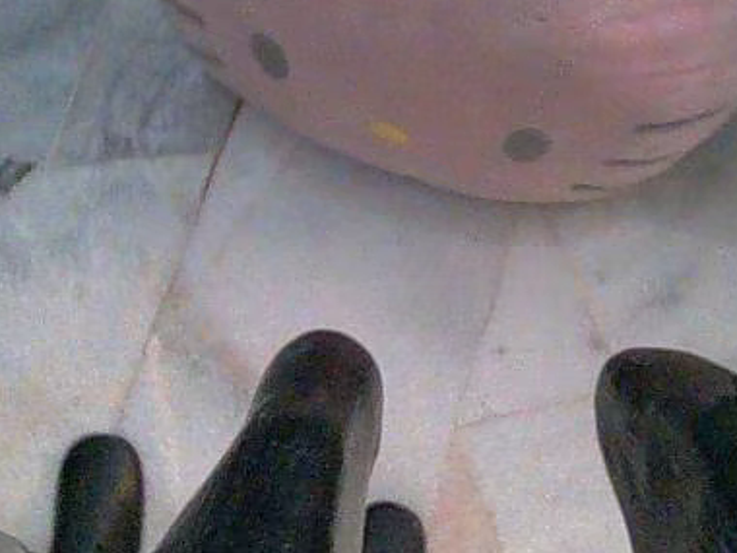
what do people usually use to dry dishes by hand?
a tea towel
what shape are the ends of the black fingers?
the ends of the black fingers are rounded.
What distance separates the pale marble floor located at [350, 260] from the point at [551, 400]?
roughly 7.9 in
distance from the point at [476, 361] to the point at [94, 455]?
Around 12.3 in.
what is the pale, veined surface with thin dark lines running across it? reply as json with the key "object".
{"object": "floor"}
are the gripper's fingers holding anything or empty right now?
they're empty, with just the floor showing between them.
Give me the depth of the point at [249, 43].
It's roughly 21.4 in from the lens.
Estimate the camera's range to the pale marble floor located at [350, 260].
Depth: 25.8 in.
